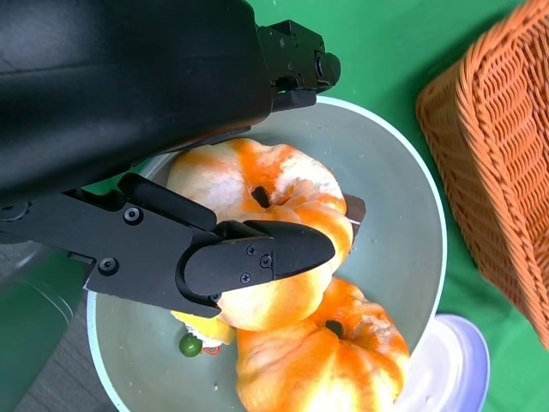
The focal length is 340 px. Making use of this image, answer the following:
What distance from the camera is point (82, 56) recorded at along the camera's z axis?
6.2cm

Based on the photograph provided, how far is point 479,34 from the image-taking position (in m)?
0.307

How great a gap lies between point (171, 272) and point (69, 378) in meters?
0.974

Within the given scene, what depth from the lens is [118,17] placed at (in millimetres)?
65

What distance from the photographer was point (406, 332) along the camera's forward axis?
0.226 meters

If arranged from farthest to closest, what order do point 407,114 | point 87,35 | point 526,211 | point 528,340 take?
point 528,340
point 526,211
point 407,114
point 87,35

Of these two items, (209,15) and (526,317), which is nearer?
(209,15)

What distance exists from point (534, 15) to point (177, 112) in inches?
9.84

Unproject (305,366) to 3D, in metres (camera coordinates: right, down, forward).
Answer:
(0.013, 0.078, 0.164)

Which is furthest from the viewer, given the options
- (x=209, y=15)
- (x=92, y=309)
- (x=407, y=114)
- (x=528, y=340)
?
(x=528, y=340)

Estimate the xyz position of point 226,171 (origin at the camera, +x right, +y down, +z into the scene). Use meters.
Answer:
(-0.027, -0.018, 0.169)

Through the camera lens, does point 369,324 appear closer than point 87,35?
No

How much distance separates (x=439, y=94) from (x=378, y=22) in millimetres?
80

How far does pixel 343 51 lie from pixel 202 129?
0.724ft

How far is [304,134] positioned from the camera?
0.722 ft

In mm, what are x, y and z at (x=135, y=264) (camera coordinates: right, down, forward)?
(-40, 16, 94)

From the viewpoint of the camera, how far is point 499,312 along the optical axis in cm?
39.1

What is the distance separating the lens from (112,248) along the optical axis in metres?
0.089

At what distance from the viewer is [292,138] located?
0.731ft

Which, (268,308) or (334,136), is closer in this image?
(268,308)

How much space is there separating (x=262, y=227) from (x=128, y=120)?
0.069m

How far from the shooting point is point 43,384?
2.667ft

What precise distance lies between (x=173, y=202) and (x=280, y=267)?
1.76 inches
